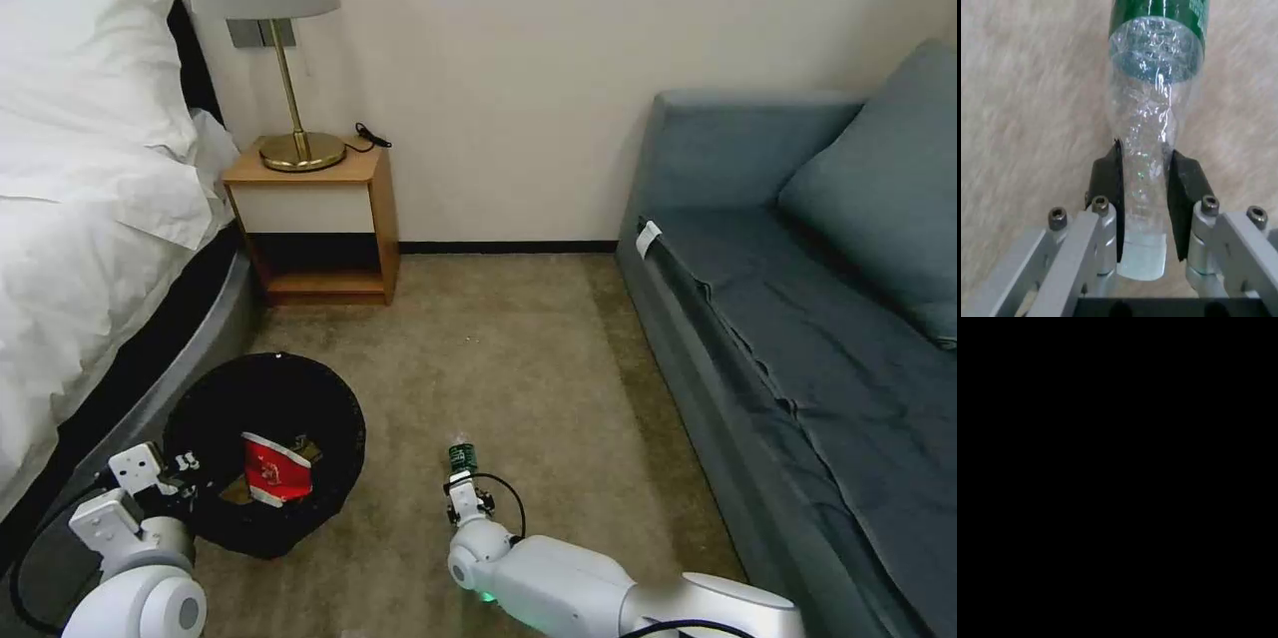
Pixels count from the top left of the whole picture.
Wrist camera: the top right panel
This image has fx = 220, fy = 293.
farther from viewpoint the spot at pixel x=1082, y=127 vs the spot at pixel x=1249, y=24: The spot at pixel x=1249, y=24.
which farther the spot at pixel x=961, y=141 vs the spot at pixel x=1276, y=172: The spot at pixel x=1276, y=172.
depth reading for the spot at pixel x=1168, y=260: 15.4 cm.
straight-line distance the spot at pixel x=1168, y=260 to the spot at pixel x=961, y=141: 15.8 cm.
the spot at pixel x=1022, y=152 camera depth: 15.5 cm.
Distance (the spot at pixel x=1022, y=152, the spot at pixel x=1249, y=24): 26.3 cm.
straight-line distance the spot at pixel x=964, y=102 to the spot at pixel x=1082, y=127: 8.6 cm.
